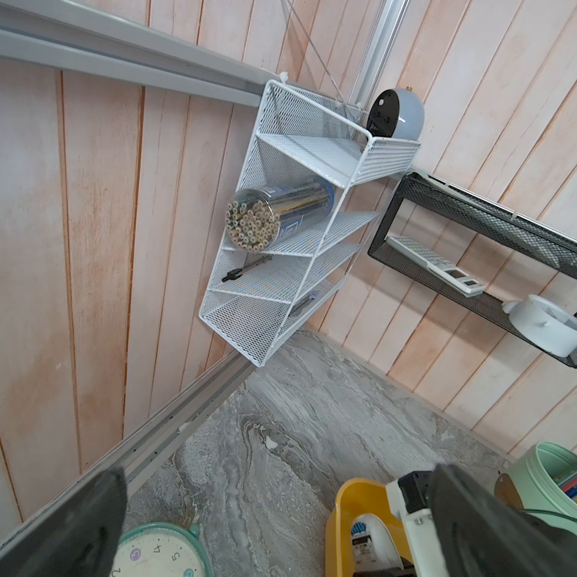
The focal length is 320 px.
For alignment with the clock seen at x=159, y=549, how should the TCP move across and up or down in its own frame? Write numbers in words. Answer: Twelve centimetres left, then twenty-nine centimetres down.
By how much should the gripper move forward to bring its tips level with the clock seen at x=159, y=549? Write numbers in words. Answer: Thirteen centimetres.
